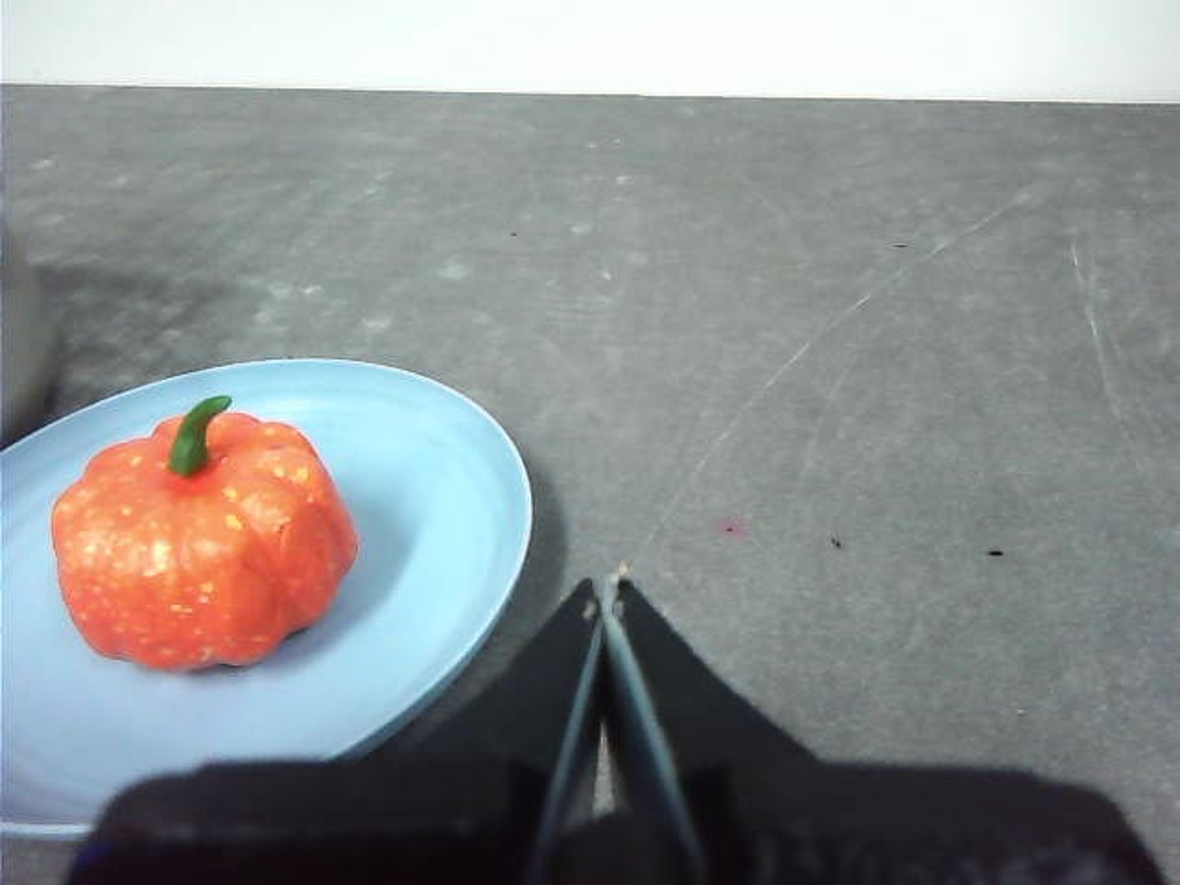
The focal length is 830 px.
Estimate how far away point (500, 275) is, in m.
0.45
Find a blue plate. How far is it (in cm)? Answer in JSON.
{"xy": [428, 471], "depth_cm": 31.4}
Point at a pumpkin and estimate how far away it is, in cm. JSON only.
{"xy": [207, 535], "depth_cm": 22.0}
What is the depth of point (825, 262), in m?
0.46
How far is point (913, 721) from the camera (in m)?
0.23
